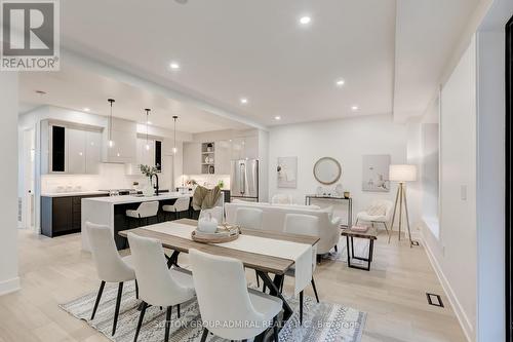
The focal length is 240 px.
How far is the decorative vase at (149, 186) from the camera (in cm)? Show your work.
Opposite edges: (148, 176), (148, 196)
Physical size ≈ 40.4 cm
Size in the image = 196 − 176 = 20 px
Distance = focal length × physical size / size in the image = 240 × 40.4 / 20 = 484.8 cm
